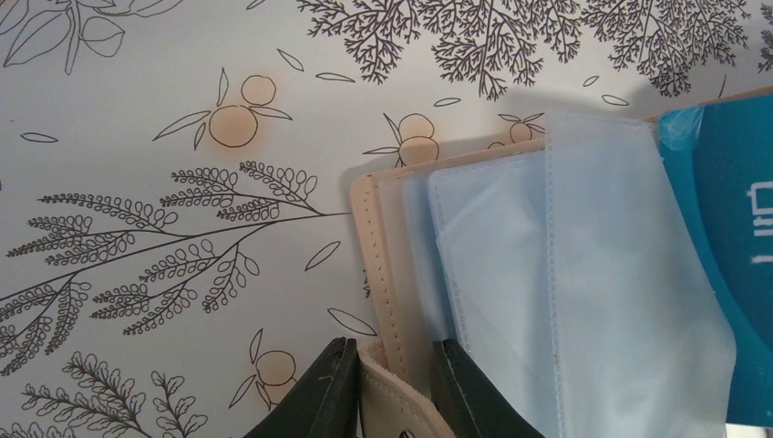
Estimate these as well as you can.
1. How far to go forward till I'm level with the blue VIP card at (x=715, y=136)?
The blue VIP card at (x=715, y=136): 2.8 cm.
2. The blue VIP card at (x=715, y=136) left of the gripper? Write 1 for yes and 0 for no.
0
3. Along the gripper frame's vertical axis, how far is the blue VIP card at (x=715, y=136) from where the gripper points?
Go 4.8 cm up.
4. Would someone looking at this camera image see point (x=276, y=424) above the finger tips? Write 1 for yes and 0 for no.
0.
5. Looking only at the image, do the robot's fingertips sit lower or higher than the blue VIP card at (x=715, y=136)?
The robot's fingertips are lower in the image.
